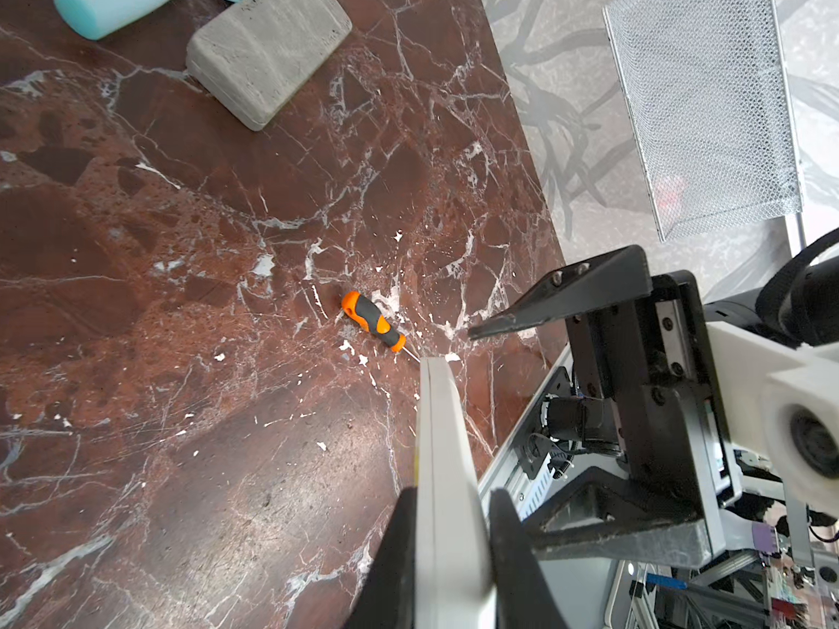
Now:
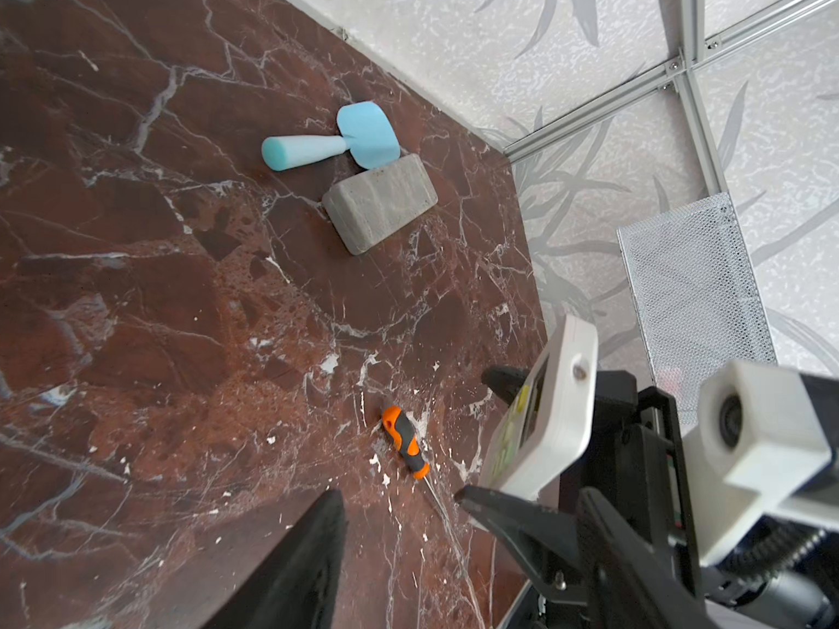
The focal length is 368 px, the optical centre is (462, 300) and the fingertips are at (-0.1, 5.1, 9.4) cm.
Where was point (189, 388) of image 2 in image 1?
[101, 333]
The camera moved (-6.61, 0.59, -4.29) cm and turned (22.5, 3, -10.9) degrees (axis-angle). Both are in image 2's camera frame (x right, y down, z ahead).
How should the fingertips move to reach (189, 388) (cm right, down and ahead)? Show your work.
Same point in image 1: (101, 333)
Lens distortion: small
Corrected for the turn = (101, 333) rotated by (-22.5, -3, 10.9) degrees = (14, 412)
Disparity in x = 14 − 189 = -175 px
Pixels from centre = 14 − 462 = -448 px
Depth = (focal length × move right − pixels from centre × move ahead) ÷ disparity = (368 × (-6.61) − (-448) × (-4.29)) ÷ (-175) = (-2432.48 − 1921.92) ÷ (-175) = -4354.4 ÷ (-175) = 24.9 cm
Right of the camera ≈ -18.5 cm
Down from the camera ≈ 5.5 cm
From the fingertips = (right, down, depth) − fingertips = (-18.5, 5.5, 24.9) − (-0.1, 5.1, 9.4) = (-18.4, 0.4, 15.5) cm
Would the fingertips close on that exact spot? no
